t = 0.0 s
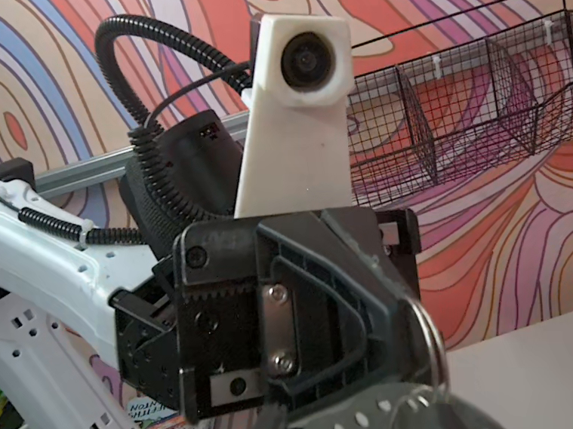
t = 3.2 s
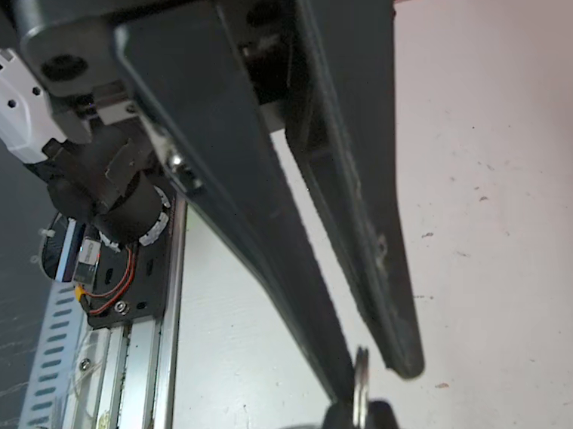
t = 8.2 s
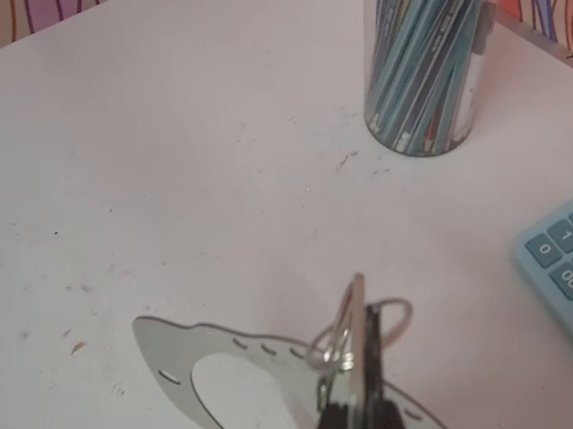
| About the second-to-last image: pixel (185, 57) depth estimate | 10.2cm |
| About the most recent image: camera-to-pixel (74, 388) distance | 31.3cm |
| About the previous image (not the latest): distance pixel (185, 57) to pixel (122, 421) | 41.2cm |
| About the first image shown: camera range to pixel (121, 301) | 32.8cm |
